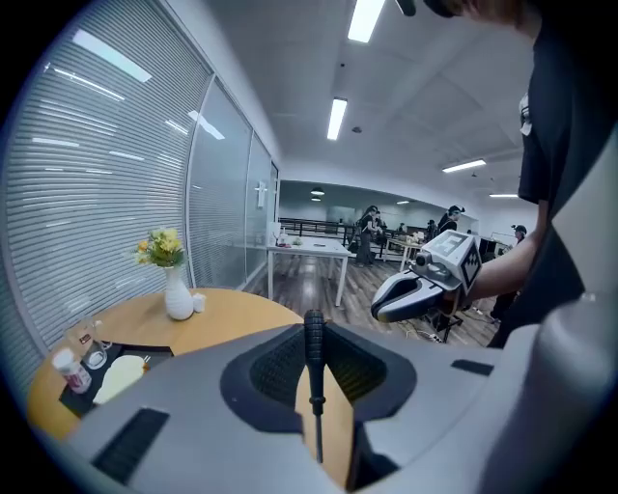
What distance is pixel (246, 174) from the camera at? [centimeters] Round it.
186
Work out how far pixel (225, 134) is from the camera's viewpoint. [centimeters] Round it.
117
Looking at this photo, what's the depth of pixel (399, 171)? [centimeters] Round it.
337
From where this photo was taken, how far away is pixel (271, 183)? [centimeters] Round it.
316
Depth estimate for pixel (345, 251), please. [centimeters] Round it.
175
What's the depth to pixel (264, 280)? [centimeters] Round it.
245
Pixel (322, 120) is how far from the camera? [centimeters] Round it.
243
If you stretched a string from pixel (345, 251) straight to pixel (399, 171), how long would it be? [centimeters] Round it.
337
